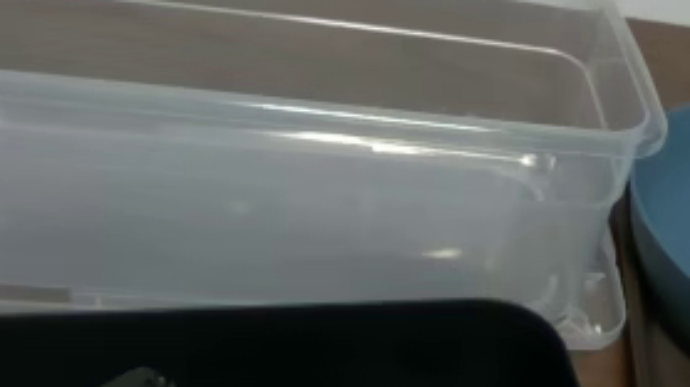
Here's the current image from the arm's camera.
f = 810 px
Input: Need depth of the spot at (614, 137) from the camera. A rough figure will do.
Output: It's 26cm away.
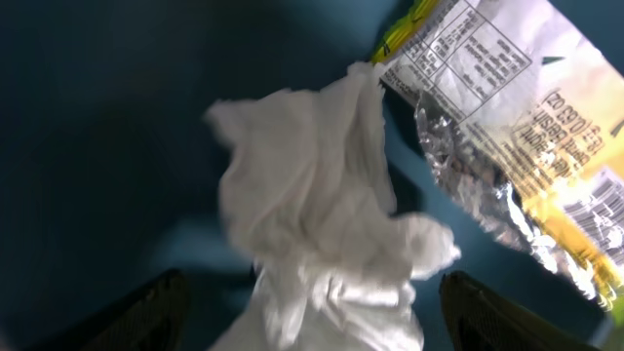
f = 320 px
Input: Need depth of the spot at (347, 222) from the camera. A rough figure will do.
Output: It's 11cm away.
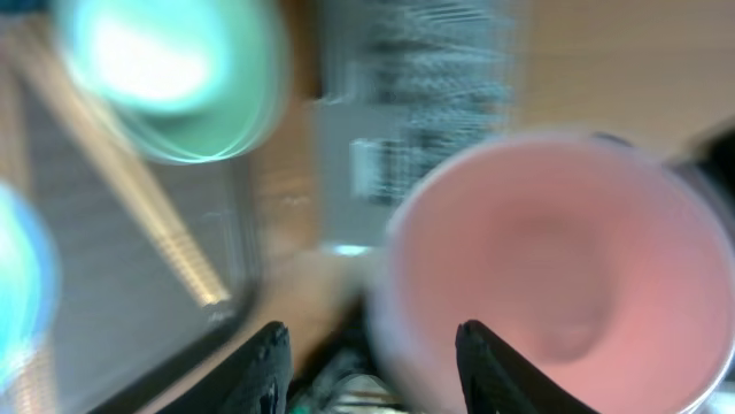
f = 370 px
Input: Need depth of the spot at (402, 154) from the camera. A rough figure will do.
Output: It's 37cm away.
